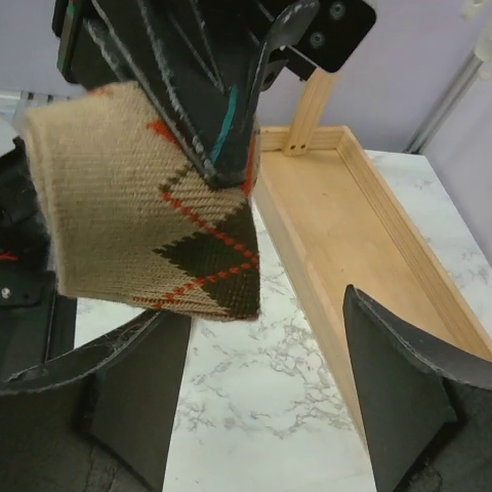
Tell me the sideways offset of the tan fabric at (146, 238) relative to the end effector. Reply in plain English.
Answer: 0.030 m left, approximately.
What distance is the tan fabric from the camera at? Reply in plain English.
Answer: That's 0.103 m.
